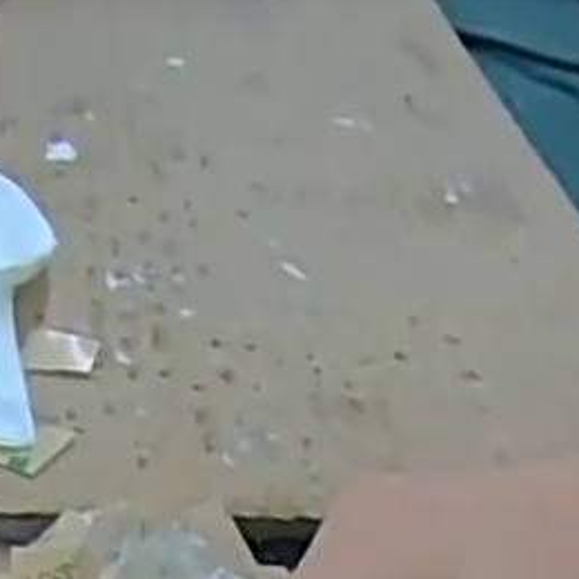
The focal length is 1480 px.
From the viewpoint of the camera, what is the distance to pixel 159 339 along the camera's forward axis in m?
0.31

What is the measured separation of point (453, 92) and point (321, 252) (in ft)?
0.43

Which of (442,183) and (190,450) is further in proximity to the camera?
(442,183)

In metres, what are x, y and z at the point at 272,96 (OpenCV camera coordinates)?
(-0.005, -0.054, 0.425)

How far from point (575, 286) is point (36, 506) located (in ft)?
0.50

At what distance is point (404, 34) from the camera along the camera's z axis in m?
0.49

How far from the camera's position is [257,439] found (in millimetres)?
280

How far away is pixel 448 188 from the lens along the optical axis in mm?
390

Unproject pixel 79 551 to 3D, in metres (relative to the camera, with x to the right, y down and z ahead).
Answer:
(-0.033, 0.040, 0.225)

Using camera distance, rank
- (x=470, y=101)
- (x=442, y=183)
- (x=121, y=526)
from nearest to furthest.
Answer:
(x=121, y=526)
(x=442, y=183)
(x=470, y=101)

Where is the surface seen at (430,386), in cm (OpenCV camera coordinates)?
(2.9, 2.0, 30.7)

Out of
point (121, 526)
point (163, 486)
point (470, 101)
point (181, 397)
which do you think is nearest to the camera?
point (121, 526)

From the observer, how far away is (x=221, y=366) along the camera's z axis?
11.89 inches

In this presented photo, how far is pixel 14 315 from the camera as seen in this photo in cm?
30.7

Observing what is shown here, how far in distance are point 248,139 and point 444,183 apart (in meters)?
0.05

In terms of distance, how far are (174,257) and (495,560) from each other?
0.769 feet

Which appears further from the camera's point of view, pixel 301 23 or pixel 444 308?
pixel 301 23

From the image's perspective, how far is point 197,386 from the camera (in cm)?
29.6

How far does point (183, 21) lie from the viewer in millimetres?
481

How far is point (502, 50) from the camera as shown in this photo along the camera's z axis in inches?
20.00

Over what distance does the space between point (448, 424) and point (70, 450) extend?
76 mm

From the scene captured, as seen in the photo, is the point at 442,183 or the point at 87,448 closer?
the point at 87,448

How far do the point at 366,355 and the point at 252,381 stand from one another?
0.03 metres
